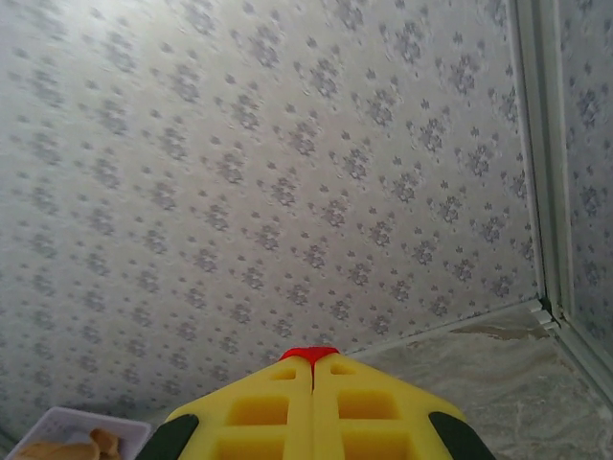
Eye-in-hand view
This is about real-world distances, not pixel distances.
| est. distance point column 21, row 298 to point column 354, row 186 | 0.623 metres |
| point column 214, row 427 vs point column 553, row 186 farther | Point column 553, row 186 |
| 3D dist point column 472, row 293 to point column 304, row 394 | 0.688 metres |
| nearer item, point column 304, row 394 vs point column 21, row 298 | Point column 304, row 394 |
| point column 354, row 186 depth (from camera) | 0.572 metres |
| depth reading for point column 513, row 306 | 0.677 metres |
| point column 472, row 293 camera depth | 0.682 metres |
